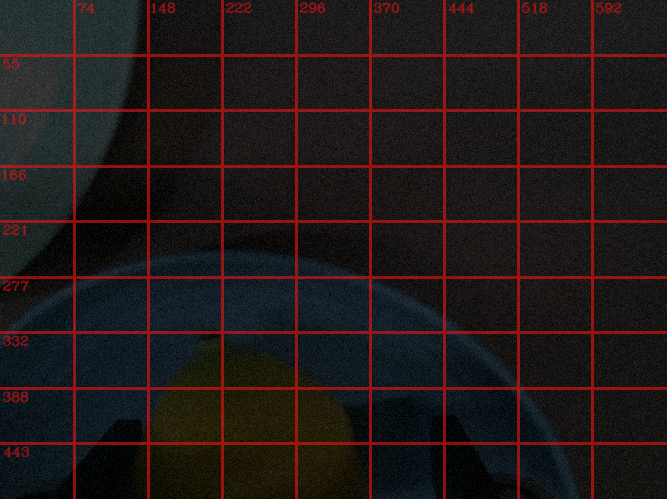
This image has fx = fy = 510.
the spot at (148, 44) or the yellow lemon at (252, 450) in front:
the yellow lemon at (252, 450)
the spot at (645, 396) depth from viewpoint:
155 millimeters
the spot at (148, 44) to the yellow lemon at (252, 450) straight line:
112 millimeters
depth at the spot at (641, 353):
152 millimeters
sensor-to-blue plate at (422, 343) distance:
142 millimeters
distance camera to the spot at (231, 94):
142 millimeters
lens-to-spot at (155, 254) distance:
155 millimeters
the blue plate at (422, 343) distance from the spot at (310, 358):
34 millimeters
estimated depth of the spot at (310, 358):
151 millimeters
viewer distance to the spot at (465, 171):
143 millimeters
